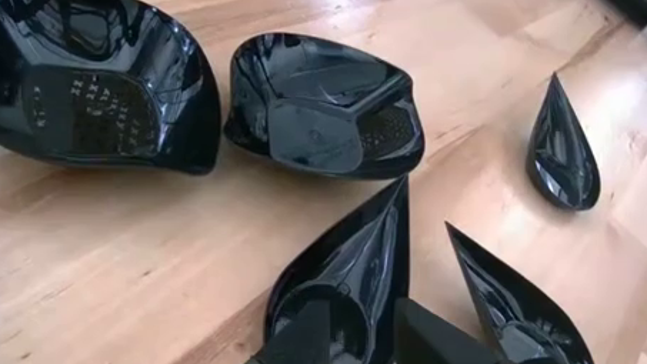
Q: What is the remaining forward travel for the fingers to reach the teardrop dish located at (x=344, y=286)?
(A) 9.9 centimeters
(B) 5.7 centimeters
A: B
